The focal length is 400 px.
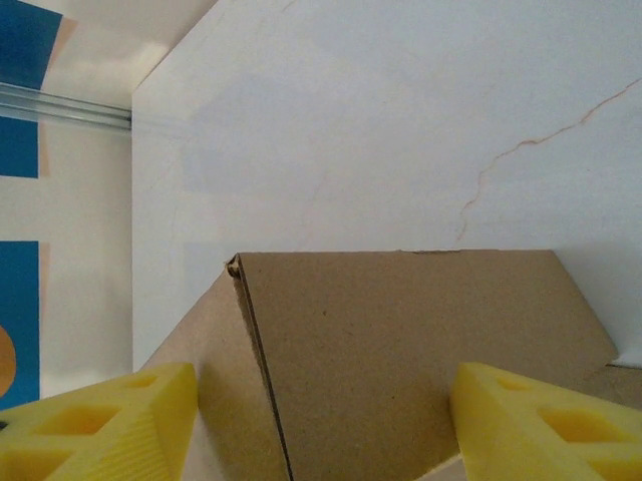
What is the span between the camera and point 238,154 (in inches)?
15.67

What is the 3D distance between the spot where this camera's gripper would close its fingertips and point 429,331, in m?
0.031

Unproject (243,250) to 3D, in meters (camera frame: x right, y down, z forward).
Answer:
(-0.075, 0.009, 0.391)

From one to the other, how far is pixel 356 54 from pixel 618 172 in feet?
0.589

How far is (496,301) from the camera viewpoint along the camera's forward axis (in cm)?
12.8

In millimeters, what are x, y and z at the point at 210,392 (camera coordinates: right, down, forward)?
(-25, 35, 89)

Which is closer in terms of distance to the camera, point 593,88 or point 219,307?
point 219,307

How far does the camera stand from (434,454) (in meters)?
0.085

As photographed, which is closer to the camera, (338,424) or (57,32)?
(338,424)

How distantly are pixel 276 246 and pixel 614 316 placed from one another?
0.246 meters

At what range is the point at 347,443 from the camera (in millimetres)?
76

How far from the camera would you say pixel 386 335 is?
3.73 inches

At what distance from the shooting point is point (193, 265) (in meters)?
0.483

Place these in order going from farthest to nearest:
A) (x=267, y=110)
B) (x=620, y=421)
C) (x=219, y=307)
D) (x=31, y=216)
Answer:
1. (x=31, y=216)
2. (x=267, y=110)
3. (x=219, y=307)
4. (x=620, y=421)

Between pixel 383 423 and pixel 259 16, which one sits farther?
pixel 259 16

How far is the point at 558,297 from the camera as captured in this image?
0.155 meters

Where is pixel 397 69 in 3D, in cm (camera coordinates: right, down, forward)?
(4.9, -10.7, 24.5)

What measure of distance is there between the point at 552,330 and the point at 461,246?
7.9 cm

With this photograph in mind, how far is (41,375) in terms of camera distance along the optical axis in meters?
0.654

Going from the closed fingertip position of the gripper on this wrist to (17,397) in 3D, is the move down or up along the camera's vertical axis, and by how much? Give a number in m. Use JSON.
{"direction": "down", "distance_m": 0.220}

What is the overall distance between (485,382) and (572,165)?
13.6 centimetres

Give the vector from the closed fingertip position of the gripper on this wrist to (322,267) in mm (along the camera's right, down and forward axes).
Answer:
(-1, -27, 2)

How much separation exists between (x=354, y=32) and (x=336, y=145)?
0.258ft

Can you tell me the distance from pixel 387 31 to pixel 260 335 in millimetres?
238

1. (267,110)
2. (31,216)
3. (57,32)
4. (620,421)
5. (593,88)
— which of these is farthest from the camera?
(31,216)

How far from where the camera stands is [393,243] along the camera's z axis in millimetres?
247

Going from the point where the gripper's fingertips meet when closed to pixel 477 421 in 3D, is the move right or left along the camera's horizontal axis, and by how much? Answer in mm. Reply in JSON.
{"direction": "right", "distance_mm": 31}
